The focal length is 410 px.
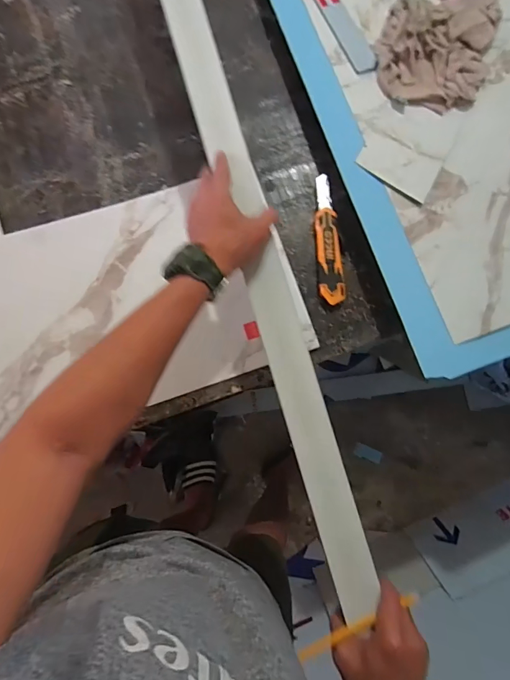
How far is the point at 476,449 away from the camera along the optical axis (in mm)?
1432

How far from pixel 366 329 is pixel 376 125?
32.5cm

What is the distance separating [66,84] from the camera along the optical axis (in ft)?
2.117

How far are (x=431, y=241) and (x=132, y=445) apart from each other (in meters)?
1.134

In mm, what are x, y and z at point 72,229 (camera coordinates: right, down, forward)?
(-269, -165, 606)

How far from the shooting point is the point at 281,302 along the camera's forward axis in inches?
19.56

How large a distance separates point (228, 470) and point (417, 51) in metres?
1.191

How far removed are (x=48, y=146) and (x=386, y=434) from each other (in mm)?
1228

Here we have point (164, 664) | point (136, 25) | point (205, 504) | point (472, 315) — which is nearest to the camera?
point (164, 664)

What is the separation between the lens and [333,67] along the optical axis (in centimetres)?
64.8

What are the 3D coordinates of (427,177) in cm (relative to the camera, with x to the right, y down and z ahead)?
(26.8, -25.3, 62.4)

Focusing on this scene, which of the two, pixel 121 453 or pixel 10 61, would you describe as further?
pixel 121 453

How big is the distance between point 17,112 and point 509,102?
0.801m

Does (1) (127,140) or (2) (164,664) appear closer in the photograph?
(2) (164,664)

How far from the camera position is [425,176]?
0.623 meters

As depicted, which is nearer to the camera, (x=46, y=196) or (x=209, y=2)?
(x=46, y=196)

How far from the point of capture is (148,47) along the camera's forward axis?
657mm

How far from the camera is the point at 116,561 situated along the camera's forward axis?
0.507 meters

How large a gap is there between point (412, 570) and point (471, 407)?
21.22 inches

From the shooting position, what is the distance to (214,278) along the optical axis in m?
0.435

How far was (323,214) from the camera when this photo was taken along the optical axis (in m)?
0.605

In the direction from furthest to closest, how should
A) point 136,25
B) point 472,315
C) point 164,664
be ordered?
point 136,25 > point 472,315 > point 164,664

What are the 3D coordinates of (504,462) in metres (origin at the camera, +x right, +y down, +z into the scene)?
(0.862, 0.421, 1.388)
